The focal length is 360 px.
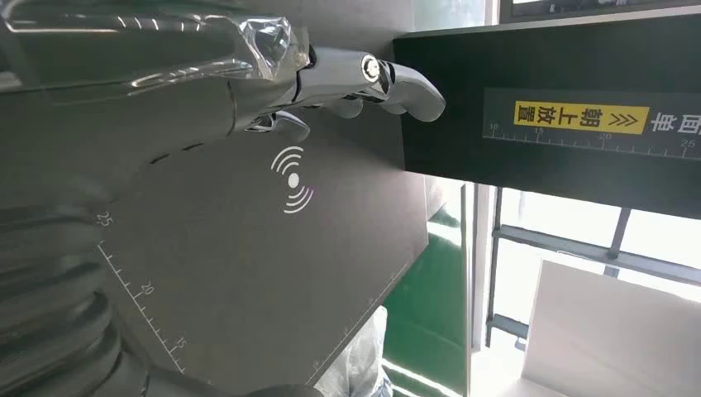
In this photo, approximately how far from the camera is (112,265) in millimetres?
183
